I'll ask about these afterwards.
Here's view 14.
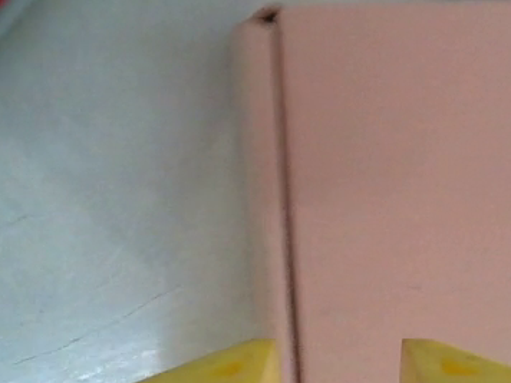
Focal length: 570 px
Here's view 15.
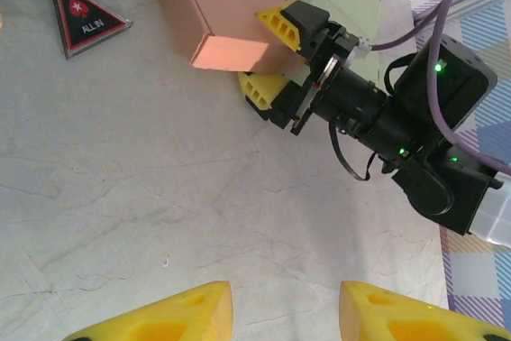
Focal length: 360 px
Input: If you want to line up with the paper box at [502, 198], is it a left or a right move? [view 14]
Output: Right
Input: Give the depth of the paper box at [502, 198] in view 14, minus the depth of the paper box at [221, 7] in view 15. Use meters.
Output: -0.199 m
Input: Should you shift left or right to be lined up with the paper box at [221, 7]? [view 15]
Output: Left
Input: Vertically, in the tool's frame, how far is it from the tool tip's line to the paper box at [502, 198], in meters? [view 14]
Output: 0.006 m up
